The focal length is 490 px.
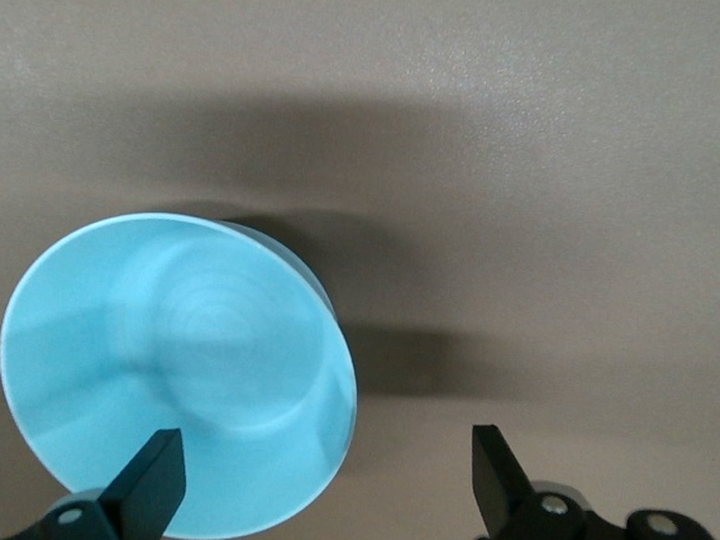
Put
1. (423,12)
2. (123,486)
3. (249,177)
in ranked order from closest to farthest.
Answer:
(123,486)
(423,12)
(249,177)

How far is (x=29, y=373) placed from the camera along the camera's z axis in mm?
176

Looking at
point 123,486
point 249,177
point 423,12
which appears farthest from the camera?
point 249,177

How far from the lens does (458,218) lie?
0.181m

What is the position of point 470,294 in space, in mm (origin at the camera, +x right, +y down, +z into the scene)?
(42, 9, 188)

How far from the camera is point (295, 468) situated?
0.602ft

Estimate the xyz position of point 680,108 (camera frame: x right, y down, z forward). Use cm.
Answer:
(10.9, -5.5, 16.4)

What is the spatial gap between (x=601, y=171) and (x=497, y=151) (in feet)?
0.123

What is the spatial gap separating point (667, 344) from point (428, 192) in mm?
110

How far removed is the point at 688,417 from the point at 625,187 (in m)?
0.099

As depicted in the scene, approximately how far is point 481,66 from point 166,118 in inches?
4.52

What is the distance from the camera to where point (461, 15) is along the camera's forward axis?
162mm

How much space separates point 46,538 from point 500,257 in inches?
6.10

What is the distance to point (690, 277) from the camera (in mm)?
180

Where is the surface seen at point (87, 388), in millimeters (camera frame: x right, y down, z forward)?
(-108, 47, 194)

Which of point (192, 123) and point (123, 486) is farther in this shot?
point (192, 123)

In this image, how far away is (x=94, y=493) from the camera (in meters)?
0.164

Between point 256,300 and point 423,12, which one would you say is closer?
point 423,12

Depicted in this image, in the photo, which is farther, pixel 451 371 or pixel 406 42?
pixel 451 371

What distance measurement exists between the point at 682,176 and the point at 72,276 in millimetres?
220

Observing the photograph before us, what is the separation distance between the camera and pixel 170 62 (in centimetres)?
17.4

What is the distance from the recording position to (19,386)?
17.3 centimetres

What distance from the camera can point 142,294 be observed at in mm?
198
